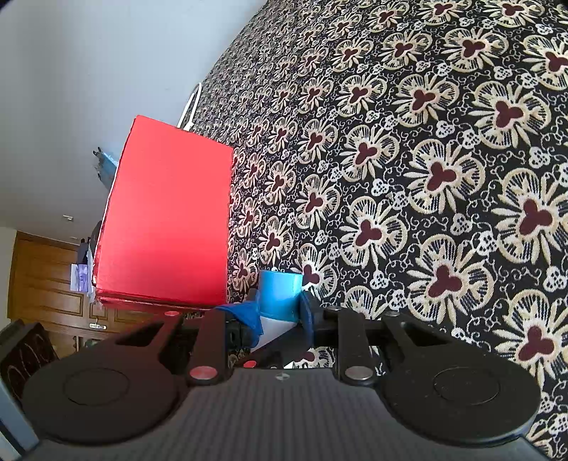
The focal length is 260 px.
Query: Find the depth of the spot at [424, 191].
Result: About 11.5 centimetres from the camera.
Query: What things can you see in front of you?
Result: I can see a red box-like object, a small blue and white object by my gripper, a patterned cloth and a wooden door in the background.
Query: Which one is closer up, the patterned cloth at [426, 177] or the spot at [386, 340]?
Result: The spot at [386, 340] is closer.
Query: Estimate depth: the spot at [299, 335].
Result: About 12.9 centimetres from the camera.
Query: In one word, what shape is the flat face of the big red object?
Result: Rectangular
Query: Could you check which is nearer to the camera, the spot at [486, 202] or the spot at [241, 237]?
Result: The spot at [486, 202], it seems.
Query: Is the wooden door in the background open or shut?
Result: It looks shut.
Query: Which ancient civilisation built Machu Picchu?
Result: The Inca
